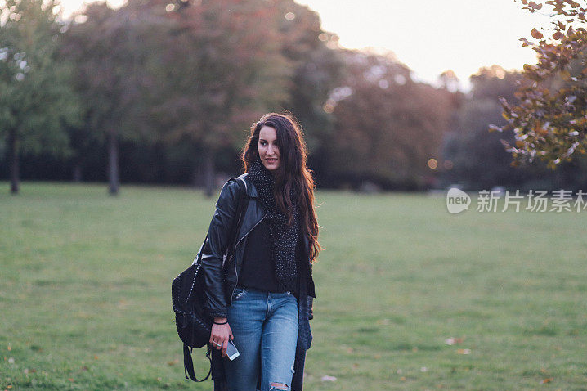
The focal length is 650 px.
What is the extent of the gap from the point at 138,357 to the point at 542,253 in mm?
13303

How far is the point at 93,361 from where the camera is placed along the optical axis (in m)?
6.83

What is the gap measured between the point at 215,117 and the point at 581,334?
33.0 m

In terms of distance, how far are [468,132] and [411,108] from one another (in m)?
6.87

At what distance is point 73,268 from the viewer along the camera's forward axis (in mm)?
12780

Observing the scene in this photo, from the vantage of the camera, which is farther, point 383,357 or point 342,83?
point 342,83

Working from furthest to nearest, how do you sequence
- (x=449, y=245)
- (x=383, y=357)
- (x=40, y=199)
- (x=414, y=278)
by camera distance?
1. (x=40, y=199)
2. (x=449, y=245)
3. (x=414, y=278)
4. (x=383, y=357)

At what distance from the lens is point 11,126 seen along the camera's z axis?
101 feet

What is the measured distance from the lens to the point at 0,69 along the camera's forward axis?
95.0 ft

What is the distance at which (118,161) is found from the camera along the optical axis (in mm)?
57830

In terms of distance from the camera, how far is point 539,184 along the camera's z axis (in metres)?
53.2

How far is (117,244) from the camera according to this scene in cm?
1645

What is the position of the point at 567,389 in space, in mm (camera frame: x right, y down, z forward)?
(2625, 1858, 6194)

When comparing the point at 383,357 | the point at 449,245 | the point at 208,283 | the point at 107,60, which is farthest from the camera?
the point at 107,60

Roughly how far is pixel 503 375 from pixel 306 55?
45672mm

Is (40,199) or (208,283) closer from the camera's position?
(208,283)

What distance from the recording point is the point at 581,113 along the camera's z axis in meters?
4.40

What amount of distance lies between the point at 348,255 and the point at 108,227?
24.7 ft

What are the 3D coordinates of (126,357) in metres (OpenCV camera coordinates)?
(-1.87, 1.80, 7.29)

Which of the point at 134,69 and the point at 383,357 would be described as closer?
the point at 383,357

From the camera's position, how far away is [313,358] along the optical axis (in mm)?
7709

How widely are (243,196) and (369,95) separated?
195ft

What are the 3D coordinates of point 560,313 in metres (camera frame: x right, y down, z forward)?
(4.22, 1.87, 10.23)
